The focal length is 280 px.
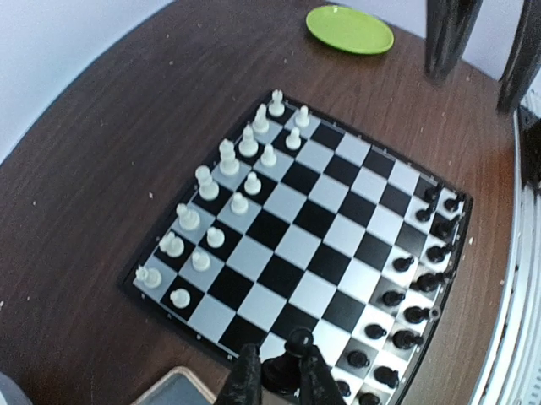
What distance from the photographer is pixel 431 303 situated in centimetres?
23.6

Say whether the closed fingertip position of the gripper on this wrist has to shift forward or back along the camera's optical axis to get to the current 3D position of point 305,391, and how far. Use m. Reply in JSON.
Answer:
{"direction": "back", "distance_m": 0.028}

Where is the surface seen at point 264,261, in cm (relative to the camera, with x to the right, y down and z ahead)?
(-1.2, 4.5, 24.8)

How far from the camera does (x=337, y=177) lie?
284mm

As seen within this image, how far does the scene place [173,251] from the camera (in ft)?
0.776

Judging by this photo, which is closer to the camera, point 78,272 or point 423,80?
point 78,272

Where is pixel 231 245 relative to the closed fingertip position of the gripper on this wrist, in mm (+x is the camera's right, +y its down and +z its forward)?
(-43, -22, 160)

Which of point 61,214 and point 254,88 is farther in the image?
point 254,88

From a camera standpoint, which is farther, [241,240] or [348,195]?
[348,195]

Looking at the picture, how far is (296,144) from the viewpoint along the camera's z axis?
29.2cm

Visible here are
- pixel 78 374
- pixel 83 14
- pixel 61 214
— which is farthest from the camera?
pixel 83 14

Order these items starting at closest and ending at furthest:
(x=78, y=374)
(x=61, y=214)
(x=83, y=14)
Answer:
(x=78, y=374) < (x=61, y=214) < (x=83, y=14)

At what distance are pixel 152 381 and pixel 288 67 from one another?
16.32 inches

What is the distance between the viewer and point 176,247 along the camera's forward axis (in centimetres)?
23.7

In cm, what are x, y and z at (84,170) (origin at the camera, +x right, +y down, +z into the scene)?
(-24.0, -5.1, 29.6)

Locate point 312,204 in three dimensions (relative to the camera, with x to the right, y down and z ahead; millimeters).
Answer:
(33, -6, 271)

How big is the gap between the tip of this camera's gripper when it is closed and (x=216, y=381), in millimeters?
171

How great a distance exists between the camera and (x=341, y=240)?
0.848ft

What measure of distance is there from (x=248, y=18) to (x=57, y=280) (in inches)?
19.48

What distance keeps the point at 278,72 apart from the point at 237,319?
318 mm

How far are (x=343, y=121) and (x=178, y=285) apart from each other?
0.263 metres

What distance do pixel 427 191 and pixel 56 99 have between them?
0.554 m

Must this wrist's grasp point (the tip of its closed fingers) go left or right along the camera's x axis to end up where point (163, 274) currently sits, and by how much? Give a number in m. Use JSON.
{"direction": "left", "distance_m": 0.105}

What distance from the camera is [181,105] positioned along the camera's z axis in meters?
0.336

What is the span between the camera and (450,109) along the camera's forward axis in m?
0.362

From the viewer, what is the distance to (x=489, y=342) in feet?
0.772

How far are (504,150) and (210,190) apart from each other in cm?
42.9
